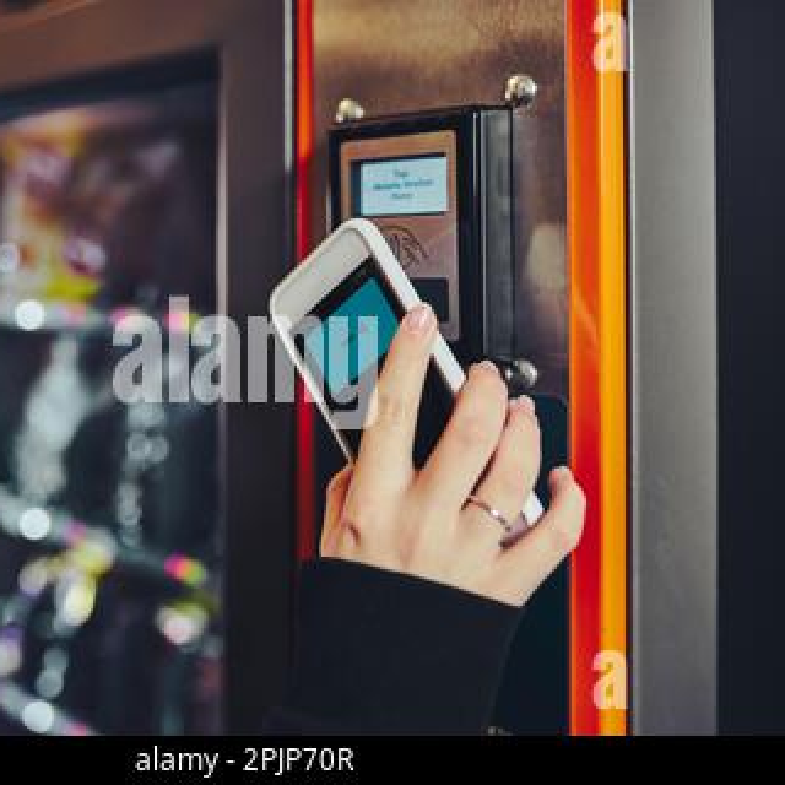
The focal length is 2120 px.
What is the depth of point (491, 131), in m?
0.815
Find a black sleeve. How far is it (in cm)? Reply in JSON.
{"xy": [391, 653], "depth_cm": 75.2}
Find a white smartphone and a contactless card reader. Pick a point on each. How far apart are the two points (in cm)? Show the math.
White smartphone: at (359, 329), depth ≈ 81.9 cm
Contactless card reader: at (440, 212), depth ≈ 83.0 cm
Offset in the image plane ≈ 5.7 cm
Depth offset = 83.0 − 81.9 = 1.1 cm
Straight-line distance = √(offset in the image plane² + depth offset²) = √(5.7² + 1.1²) = 5.8 cm
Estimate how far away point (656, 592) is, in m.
0.800
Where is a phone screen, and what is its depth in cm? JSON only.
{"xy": [361, 354], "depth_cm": 82.1}
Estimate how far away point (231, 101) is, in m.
0.899
